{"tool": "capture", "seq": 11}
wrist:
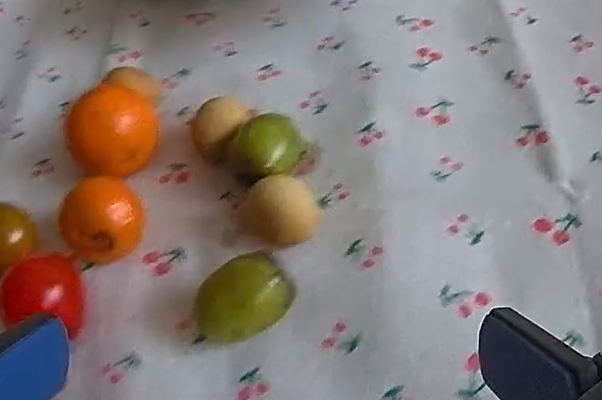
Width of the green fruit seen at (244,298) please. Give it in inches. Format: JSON {"result_in": 1.5}
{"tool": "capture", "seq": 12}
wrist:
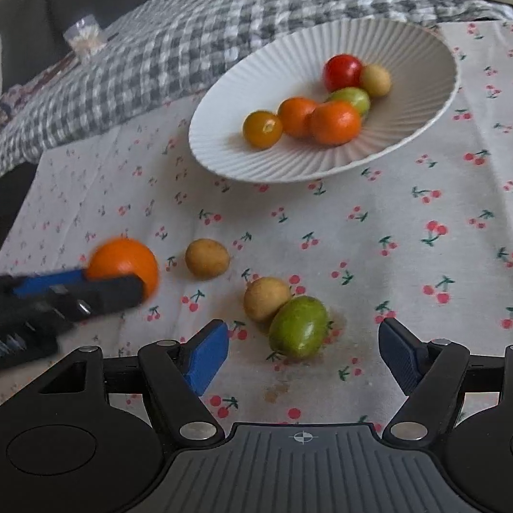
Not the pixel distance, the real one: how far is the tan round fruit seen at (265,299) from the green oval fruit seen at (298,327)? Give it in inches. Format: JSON {"result_in": 1.1}
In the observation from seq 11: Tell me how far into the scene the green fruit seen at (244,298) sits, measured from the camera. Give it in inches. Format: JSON {"result_in": 8.7}
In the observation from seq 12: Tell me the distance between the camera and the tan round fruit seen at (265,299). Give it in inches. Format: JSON {"result_in": 7.5}
